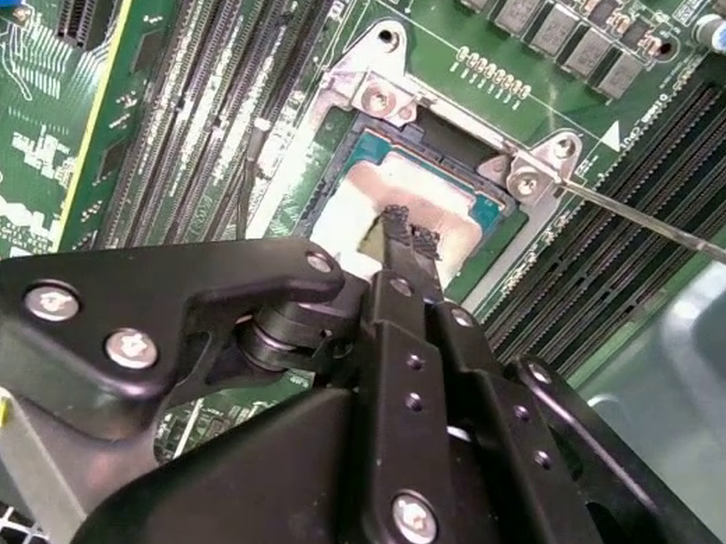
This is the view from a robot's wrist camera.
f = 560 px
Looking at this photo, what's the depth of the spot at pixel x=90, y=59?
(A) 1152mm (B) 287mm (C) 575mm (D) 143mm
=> (D) 143mm
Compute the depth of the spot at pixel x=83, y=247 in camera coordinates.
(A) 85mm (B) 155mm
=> (B) 155mm
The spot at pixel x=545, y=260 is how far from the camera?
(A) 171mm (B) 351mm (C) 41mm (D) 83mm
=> (A) 171mm
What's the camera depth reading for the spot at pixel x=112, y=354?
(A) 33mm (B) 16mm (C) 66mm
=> (C) 66mm
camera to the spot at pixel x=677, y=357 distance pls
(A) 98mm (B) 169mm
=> (B) 169mm
